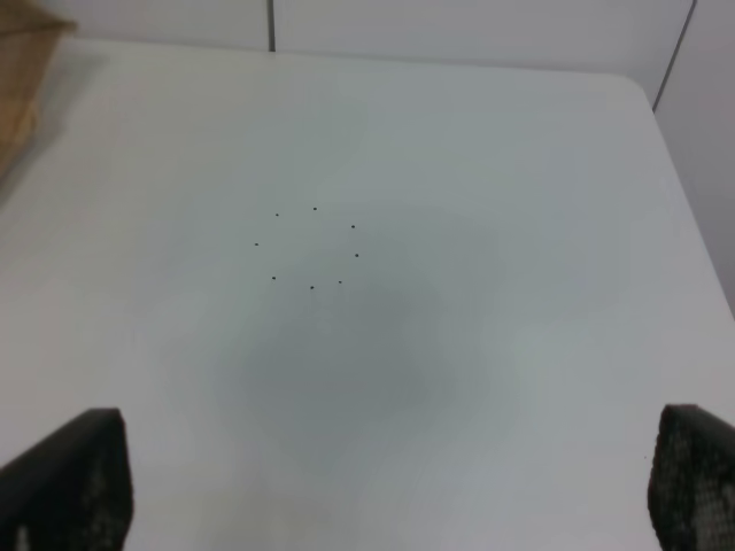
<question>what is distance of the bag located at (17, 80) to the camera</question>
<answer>594 mm</answer>
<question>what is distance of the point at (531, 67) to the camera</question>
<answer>745 mm</answer>
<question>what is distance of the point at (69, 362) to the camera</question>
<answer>453 mm</answer>
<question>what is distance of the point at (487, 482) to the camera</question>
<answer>411 mm</answer>
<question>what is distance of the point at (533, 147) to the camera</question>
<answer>632 mm</answer>
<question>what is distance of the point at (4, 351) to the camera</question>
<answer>455 mm</answer>
